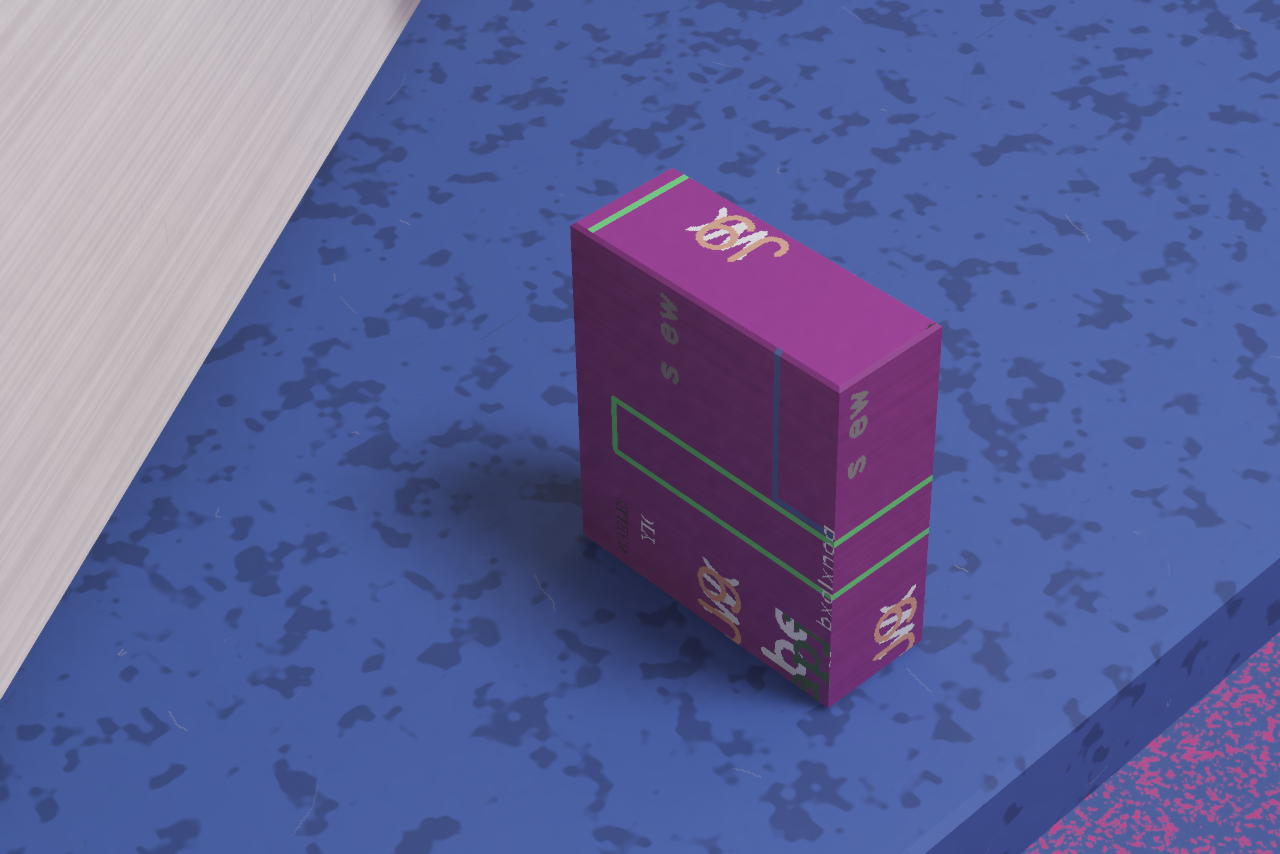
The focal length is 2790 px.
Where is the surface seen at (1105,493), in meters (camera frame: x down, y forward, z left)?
(0.014, 0.591, -0.099)

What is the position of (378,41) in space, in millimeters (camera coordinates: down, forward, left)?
(-68, 494, 46)

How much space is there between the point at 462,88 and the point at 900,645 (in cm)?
22.9

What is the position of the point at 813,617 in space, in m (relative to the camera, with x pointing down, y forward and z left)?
(0.036, 0.532, -0.033)

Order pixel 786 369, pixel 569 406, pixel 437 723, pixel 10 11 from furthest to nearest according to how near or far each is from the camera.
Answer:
pixel 569 406, pixel 437 723, pixel 786 369, pixel 10 11

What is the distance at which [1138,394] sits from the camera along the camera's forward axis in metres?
0.616

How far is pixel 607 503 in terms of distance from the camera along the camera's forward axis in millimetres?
570

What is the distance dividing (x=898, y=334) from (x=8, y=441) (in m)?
0.188

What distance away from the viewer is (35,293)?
0.371m

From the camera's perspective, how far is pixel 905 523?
0.531 m

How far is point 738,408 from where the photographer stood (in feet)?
1.700

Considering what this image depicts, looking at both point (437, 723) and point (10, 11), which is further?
point (437, 723)

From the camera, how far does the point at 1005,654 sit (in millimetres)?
555

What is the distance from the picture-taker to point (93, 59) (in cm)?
37.7

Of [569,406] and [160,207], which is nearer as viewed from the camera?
[160,207]

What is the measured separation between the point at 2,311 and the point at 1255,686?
55.85 inches

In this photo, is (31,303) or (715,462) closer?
(31,303)

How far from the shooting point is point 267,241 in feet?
1.491

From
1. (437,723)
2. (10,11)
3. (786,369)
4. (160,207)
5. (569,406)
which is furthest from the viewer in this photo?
(569,406)

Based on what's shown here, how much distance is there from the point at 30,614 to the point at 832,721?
20.1 cm

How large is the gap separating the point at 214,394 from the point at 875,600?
6.65 inches

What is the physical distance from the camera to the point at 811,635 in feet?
1.758

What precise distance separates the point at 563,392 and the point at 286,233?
91 mm
